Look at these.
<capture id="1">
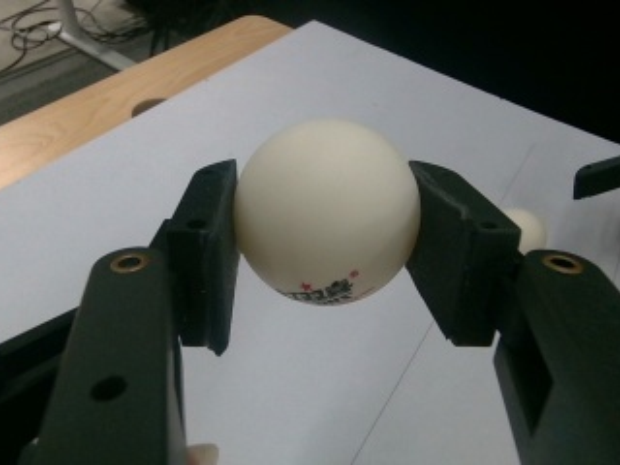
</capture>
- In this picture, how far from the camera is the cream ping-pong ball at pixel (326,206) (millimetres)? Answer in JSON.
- {"answer_mm": 90}
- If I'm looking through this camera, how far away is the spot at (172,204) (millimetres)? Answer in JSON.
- {"answer_mm": 305}
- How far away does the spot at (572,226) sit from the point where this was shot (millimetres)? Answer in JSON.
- {"answer_mm": 347}
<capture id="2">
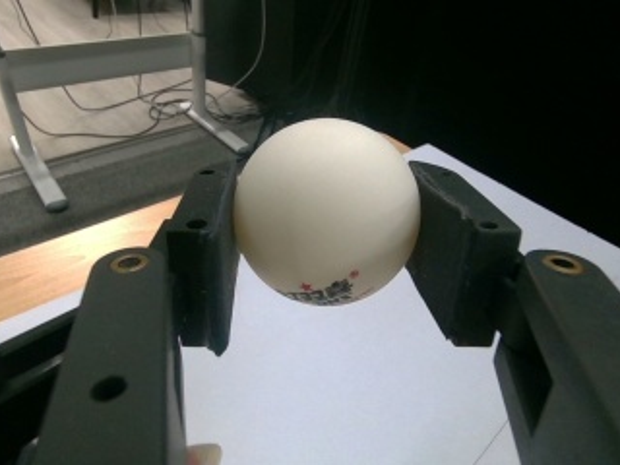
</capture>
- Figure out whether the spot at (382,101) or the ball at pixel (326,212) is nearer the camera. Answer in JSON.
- {"answer": "ball at pixel (326,212)"}
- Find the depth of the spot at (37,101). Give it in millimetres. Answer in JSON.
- {"answer_mm": 2027}
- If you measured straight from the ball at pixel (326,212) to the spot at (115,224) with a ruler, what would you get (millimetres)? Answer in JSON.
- {"answer_mm": 424}
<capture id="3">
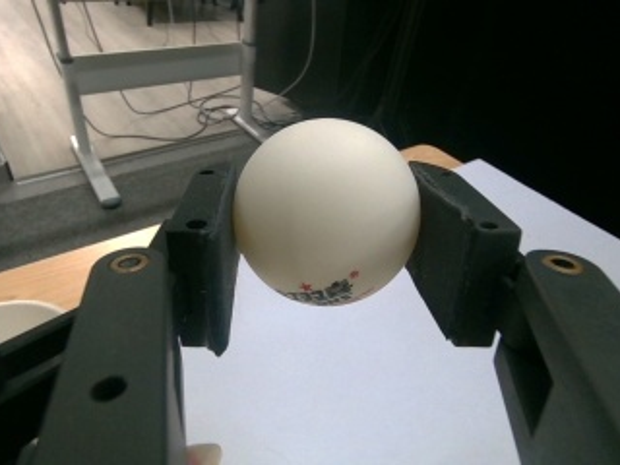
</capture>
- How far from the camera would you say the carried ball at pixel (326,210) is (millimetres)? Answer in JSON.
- {"answer_mm": 93}
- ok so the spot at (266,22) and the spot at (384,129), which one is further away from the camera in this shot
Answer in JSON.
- {"answer": "spot at (266,22)"}
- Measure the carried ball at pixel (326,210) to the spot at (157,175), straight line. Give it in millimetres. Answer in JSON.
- {"answer_mm": 1806}
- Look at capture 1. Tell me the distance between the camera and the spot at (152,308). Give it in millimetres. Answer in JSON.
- {"answer_mm": 64}
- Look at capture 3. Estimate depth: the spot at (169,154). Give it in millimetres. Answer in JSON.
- {"answer_mm": 1904}
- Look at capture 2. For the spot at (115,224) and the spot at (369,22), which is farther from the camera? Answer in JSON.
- {"answer": "spot at (369,22)"}
